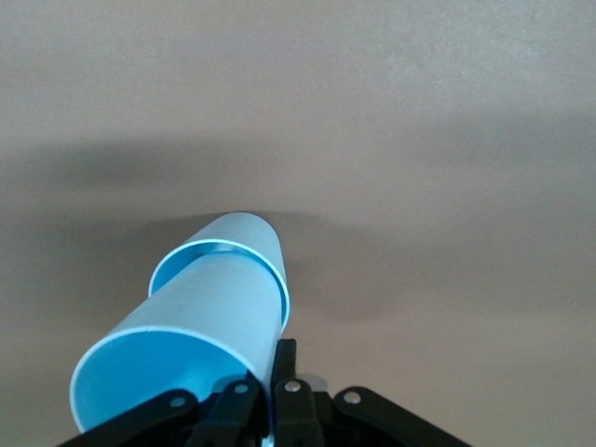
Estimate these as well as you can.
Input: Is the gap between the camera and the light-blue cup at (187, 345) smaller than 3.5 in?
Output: no
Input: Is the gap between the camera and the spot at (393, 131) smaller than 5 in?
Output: no
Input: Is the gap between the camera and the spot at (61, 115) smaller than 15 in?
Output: yes
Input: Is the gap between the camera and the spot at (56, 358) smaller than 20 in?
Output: yes
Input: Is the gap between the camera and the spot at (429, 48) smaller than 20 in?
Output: yes
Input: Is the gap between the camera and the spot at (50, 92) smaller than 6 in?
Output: no
